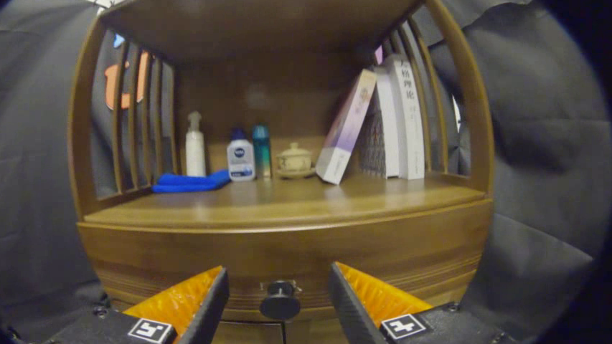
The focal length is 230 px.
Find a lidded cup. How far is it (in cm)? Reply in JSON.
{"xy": [294, 160], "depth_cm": 46.5}
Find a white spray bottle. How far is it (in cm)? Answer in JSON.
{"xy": [195, 146], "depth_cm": 51.7}
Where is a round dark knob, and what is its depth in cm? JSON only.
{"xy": [280, 303], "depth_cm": 17.1}
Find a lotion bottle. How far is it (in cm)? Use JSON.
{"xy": [240, 160], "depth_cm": 50.9}
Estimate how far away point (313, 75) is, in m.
0.53
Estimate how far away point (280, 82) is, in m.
0.54
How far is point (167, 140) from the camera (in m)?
0.52
